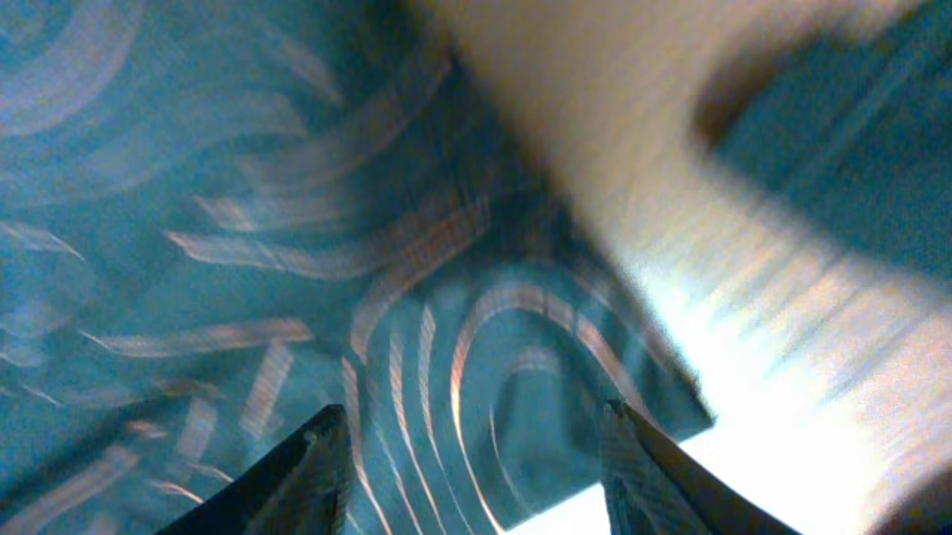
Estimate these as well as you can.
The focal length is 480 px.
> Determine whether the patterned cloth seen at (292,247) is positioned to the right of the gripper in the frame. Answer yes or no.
no
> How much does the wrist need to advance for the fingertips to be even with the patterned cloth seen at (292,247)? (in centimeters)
About 5.6 centimeters.
